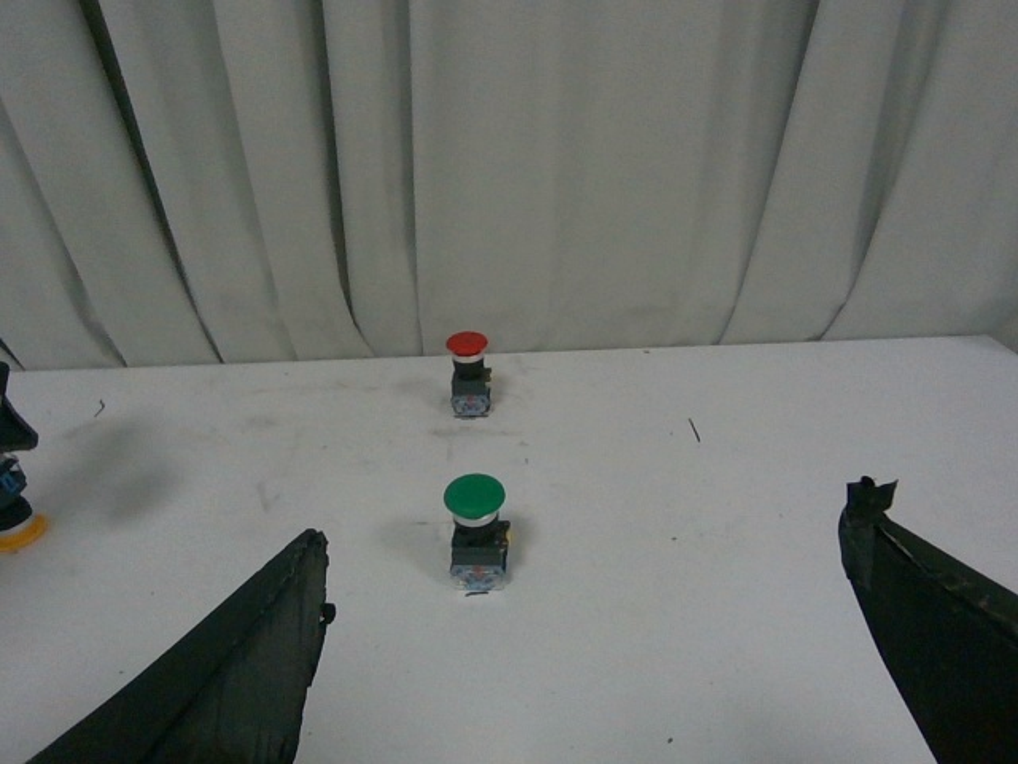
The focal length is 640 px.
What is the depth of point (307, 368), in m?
0.70
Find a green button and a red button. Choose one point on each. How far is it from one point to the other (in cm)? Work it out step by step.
Green button: at (474, 494), depth ≈ 40.3 cm
Red button: at (468, 343), depth ≈ 57.9 cm
Gap across the image ≈ 11.0 cm
Depth gap = 57.9 - 40.3 = 17.6 cm
Distance = √(gap across the image² + depth gap²) = √(11.0² + 17.6²) = 20.8 cm
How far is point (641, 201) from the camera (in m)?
0.61
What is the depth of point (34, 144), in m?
0.57
